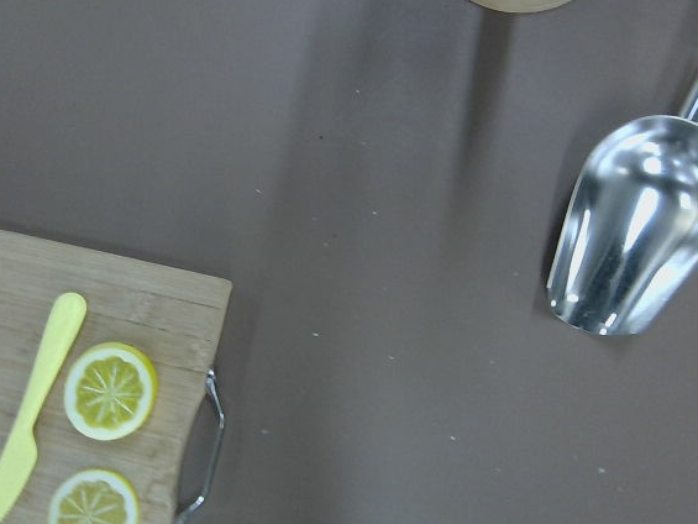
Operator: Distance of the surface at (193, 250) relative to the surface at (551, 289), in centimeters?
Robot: 24.9 cm
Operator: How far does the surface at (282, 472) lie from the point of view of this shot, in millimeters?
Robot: 392 mm
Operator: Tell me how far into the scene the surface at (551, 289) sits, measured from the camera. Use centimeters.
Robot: 38.3 cm
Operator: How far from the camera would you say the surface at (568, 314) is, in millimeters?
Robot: 386 mm
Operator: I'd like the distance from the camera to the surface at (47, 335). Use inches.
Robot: 14.9 in
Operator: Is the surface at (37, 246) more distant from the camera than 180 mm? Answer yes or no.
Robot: yes
